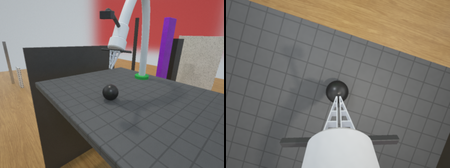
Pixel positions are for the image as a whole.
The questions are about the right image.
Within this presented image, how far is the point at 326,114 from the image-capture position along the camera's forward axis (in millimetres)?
306

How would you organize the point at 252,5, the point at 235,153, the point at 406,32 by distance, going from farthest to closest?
1. the point at 406,32
2. the point at 235,153
3. the point at 252,5

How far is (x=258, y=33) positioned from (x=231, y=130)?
33.3 centimetres

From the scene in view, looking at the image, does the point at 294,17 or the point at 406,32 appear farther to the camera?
the point at 406,32

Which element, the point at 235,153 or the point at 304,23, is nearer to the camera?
the point at 304,23

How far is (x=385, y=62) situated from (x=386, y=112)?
0.165 meters

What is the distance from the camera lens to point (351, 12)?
107.0 cm

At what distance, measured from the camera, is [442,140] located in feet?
1.036

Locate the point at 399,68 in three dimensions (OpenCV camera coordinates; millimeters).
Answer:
(204, -53, 300)

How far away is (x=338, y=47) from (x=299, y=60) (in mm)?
131

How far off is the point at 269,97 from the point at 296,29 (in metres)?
0.237

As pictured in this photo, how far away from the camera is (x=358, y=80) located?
300 millimetres

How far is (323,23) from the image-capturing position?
1.073 meters

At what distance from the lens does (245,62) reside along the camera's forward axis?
0.961 ft

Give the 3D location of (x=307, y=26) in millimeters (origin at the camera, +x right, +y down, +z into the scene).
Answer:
(-98, -181, 289)

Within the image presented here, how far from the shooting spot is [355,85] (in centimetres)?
30.1

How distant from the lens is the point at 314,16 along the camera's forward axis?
106.8cm
